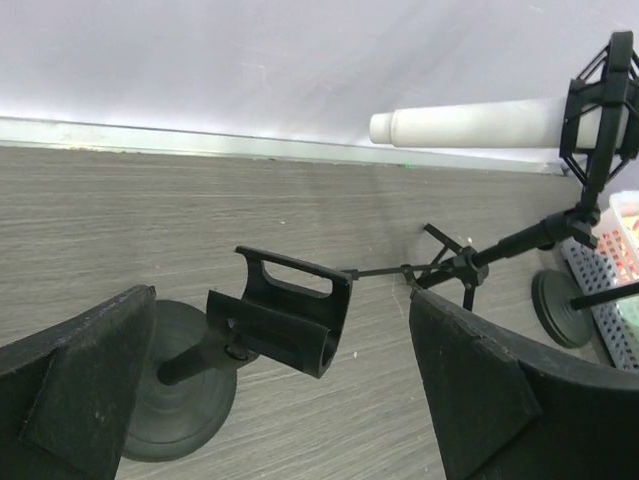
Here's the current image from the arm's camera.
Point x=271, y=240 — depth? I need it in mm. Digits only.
410

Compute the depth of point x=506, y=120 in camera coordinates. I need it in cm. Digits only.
31.1

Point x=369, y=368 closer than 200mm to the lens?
no

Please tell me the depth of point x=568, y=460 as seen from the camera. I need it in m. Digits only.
0.069

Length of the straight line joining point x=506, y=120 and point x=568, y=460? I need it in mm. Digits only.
285

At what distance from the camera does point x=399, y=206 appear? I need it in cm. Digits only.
53.3

